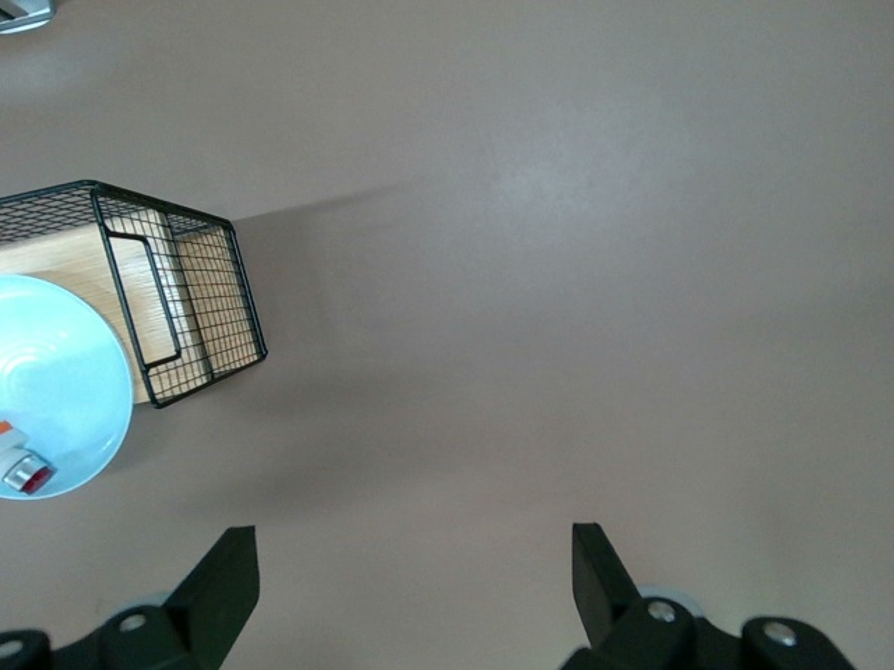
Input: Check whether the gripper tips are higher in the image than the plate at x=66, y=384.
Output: no
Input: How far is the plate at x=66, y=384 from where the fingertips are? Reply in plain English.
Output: approx 42.2cm
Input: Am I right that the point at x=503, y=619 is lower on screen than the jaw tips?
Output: yes
